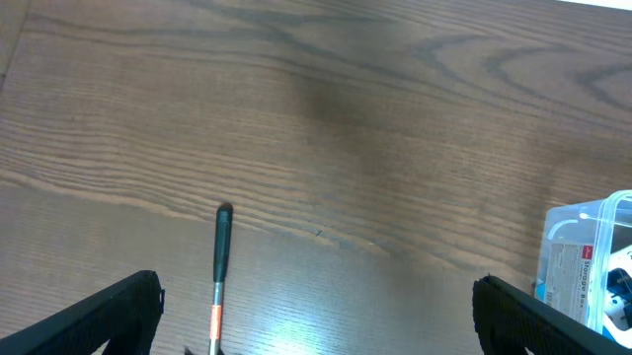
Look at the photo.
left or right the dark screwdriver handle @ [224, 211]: Left.
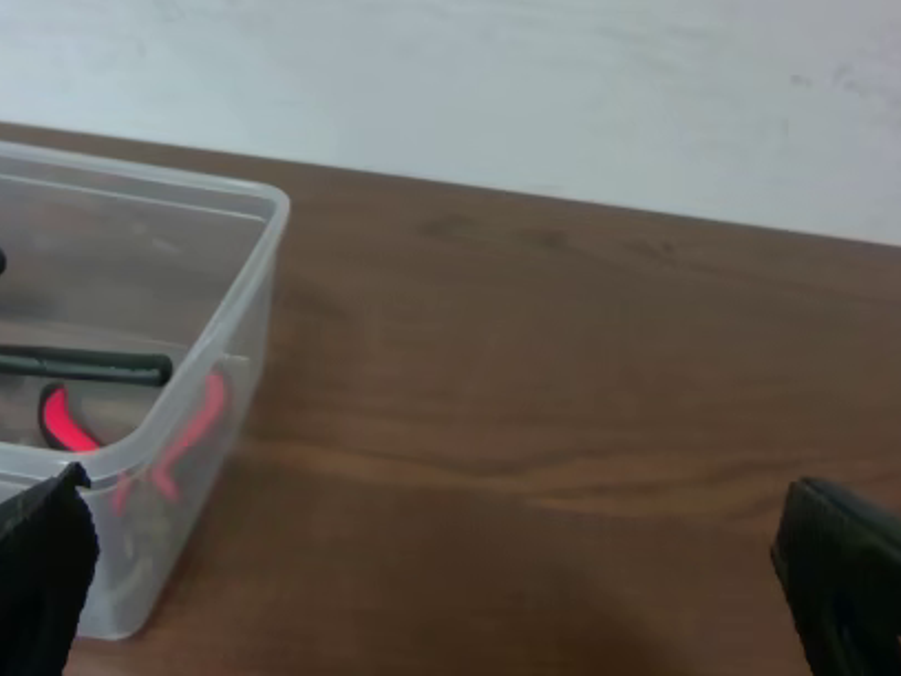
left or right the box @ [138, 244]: Left.
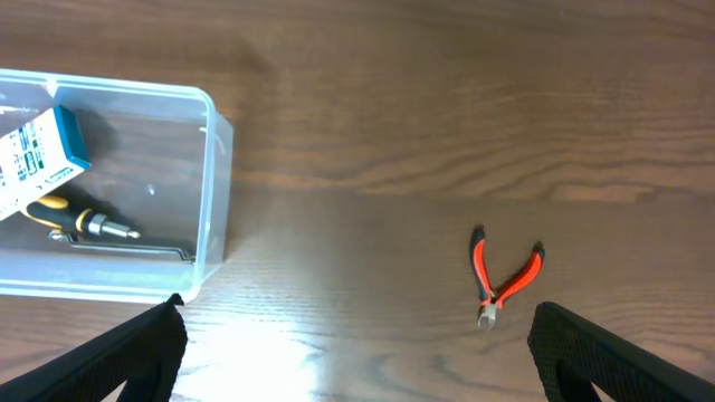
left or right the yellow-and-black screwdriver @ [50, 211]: Left.
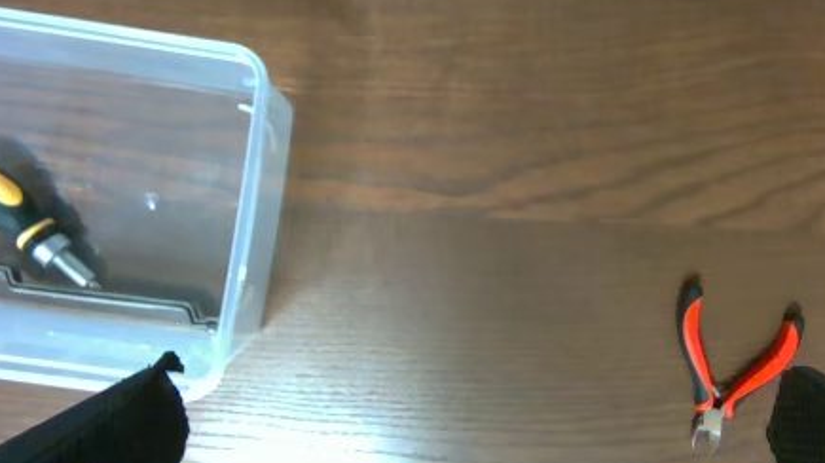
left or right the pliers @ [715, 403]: Right.
